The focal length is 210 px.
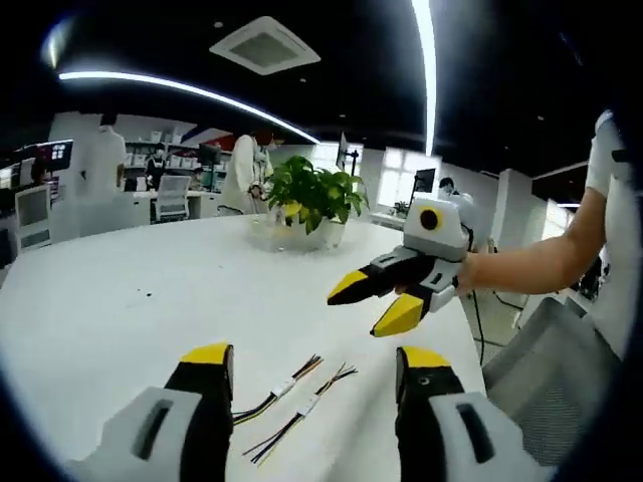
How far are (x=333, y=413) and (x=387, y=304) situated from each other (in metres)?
0.309

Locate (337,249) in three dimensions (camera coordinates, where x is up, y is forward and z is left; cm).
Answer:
(0.1, 83.8, -7.3)

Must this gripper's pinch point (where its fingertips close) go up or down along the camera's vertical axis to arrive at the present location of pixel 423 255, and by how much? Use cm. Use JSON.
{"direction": "up", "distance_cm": 4.4}

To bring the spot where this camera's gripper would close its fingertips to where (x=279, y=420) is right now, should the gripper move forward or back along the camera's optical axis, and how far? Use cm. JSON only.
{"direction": "forward", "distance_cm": 3.9}

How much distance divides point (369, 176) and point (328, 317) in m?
5.802

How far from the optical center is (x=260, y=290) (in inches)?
16.71

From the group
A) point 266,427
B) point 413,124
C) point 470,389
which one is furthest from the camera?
point 413,124

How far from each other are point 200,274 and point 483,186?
628.1 cm

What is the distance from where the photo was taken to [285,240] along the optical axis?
0.703 m

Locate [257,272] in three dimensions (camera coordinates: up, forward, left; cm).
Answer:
(-5.6, 50.6, 15.0)

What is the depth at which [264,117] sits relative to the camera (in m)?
4.363

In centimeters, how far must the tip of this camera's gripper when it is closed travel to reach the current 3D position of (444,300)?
14.2

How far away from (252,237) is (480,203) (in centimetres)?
586.3

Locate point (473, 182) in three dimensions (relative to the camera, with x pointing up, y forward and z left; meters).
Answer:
(1.812, 4.341, -4.154)

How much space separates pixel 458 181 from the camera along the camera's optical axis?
4.541 meters

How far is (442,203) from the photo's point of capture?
201 millimetres

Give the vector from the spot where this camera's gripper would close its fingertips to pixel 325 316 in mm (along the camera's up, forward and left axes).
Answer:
(-72, 252, -14)

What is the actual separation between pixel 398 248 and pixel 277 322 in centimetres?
22.3

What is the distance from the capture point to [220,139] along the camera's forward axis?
5185 mm

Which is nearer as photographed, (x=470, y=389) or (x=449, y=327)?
(x=470, y=389)

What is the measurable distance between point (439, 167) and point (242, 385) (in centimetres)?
612.2

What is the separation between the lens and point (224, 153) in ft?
17.648

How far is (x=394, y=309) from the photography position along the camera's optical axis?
16.4 centimetres

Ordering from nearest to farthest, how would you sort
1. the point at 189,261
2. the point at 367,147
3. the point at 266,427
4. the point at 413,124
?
1. the point at 266,427
2. the point at 189,261
3. the point at 413,124
4. the point at 367,147

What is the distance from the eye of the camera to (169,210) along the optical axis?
2249 mm

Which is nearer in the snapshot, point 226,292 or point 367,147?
point 226,292

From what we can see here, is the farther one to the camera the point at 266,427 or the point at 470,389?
the point at 470,389
